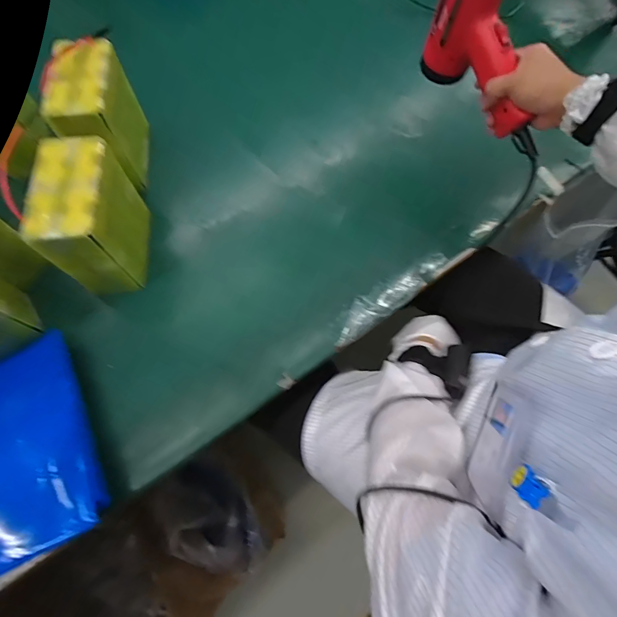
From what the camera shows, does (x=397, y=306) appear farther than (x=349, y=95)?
No

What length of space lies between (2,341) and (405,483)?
0.503m

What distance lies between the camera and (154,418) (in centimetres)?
47.2

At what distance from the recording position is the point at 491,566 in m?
0.213

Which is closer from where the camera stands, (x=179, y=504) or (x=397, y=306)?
(x=397, y=306)

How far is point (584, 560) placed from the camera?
0.173 metres

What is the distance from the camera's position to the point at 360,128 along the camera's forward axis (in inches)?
24.78

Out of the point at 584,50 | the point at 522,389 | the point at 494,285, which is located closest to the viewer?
the point at 522,389

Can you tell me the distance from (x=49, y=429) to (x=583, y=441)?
56.2 centimetres

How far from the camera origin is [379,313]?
0.507 metres

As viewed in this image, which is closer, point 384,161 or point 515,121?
point 515,121

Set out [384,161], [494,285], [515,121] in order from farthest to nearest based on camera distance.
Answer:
[384,161]
[494,285]
[515,121]

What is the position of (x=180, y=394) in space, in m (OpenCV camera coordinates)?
(-0.175, 0.117, 0.493)

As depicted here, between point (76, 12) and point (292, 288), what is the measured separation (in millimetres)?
730

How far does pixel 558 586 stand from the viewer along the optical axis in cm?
17.1

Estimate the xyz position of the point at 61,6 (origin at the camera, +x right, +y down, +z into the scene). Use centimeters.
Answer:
(-49.6, -60.6, 72.0)

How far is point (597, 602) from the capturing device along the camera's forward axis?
155mm

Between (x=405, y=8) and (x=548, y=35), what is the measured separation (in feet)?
1.027

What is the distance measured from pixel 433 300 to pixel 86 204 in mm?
474

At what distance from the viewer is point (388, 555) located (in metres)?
0.271

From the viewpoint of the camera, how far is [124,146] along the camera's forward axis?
0.506 m

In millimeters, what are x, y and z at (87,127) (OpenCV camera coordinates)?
(-282, -230, 457)

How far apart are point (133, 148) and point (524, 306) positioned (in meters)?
0.622
